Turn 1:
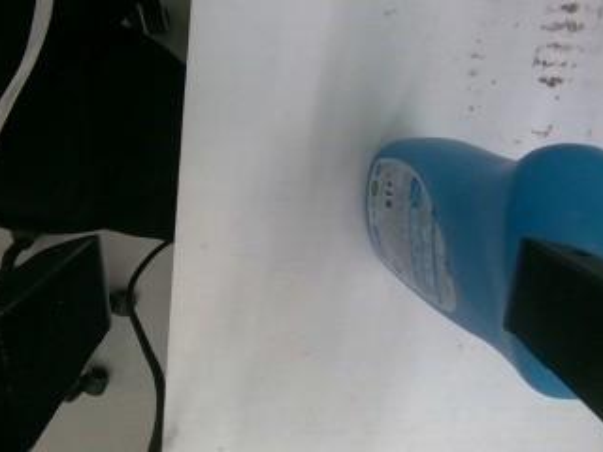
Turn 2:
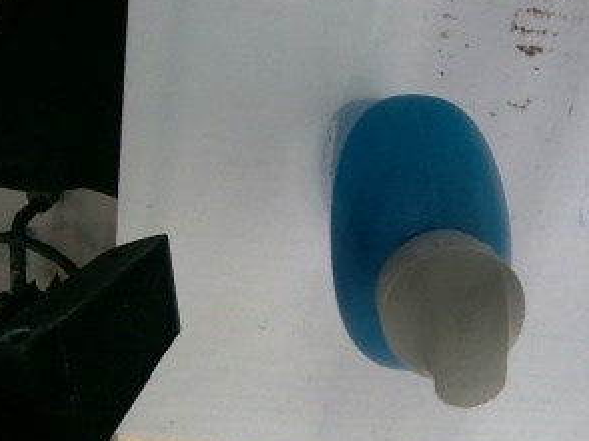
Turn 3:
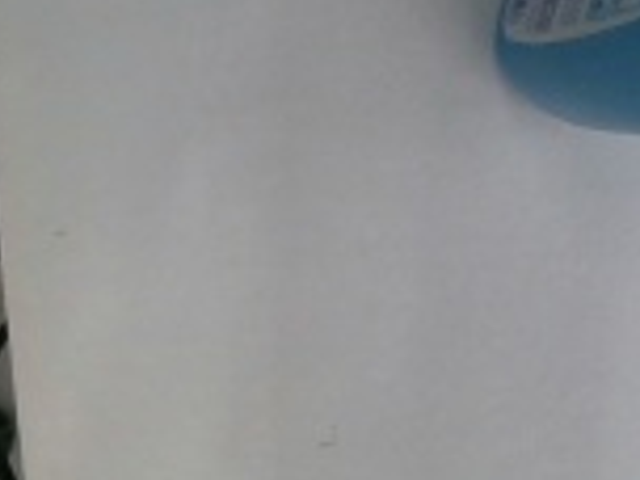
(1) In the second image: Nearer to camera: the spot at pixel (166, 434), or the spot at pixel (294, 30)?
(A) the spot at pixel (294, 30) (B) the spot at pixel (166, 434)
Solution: A
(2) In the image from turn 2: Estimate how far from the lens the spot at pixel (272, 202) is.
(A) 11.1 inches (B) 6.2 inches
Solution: A
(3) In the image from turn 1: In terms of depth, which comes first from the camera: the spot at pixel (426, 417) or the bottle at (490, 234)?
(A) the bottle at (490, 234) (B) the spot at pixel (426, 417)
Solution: A
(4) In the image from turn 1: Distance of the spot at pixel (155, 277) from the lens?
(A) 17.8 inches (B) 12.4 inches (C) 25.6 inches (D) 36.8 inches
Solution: D
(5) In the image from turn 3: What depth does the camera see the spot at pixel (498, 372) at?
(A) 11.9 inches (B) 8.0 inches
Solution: A
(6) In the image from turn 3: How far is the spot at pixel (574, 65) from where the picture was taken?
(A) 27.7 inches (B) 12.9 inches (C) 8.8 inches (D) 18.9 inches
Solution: C
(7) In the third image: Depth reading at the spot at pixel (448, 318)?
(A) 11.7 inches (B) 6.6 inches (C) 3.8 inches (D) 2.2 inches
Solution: A
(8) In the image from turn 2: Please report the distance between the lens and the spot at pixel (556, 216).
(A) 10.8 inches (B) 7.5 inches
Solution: A
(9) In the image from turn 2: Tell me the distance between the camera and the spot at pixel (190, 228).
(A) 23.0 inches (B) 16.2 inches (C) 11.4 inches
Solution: C
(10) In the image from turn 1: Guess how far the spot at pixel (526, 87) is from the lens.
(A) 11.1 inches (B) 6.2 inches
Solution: A
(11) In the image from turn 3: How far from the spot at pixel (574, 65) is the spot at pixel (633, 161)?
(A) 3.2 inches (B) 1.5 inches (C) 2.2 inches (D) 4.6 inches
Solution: A
